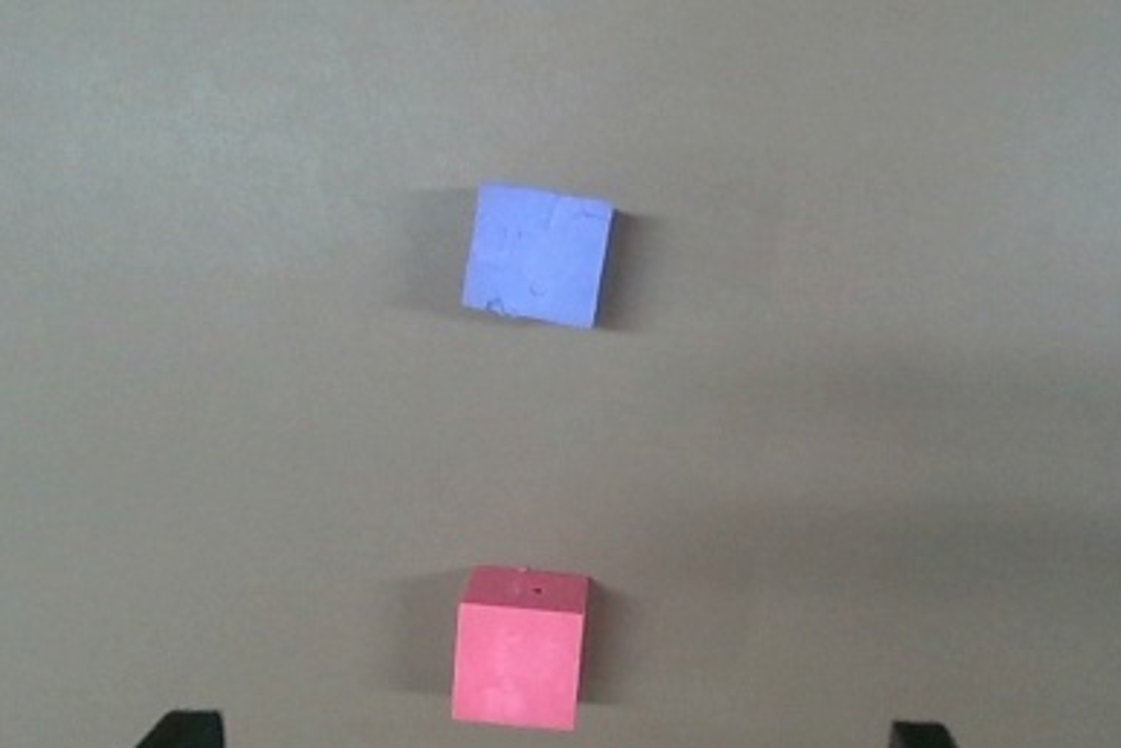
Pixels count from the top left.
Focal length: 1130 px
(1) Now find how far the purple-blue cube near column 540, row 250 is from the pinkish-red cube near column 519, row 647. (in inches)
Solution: About 7.4 in.
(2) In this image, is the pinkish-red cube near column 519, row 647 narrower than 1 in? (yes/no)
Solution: No.
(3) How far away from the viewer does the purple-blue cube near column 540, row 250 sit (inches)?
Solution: About 20.3 in.
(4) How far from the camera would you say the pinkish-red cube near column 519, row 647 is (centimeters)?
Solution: About 53.5 cm.
